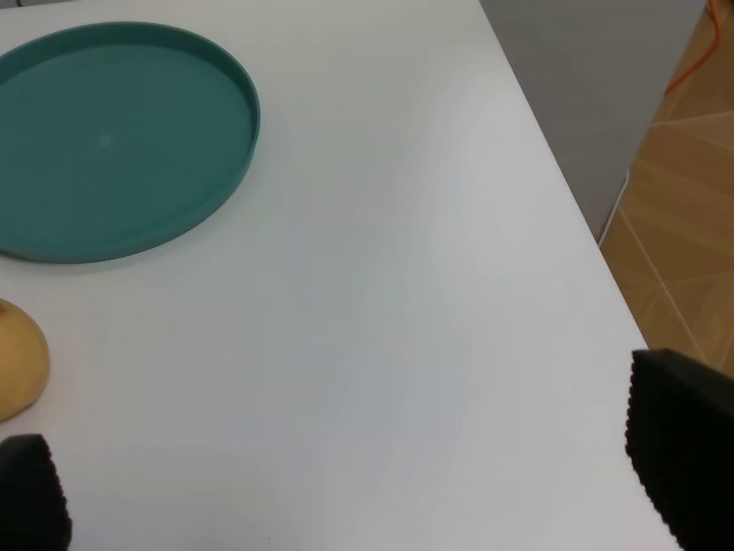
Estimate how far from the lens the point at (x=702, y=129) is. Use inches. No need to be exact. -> 64
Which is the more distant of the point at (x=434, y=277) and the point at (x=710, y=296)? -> point at (x=710, y=296)
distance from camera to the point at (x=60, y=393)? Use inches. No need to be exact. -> 15
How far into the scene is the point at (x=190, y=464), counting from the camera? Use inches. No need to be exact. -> 14
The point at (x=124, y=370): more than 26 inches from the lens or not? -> nope
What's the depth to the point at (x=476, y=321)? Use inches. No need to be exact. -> 15
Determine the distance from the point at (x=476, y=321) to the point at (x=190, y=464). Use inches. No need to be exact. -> 7
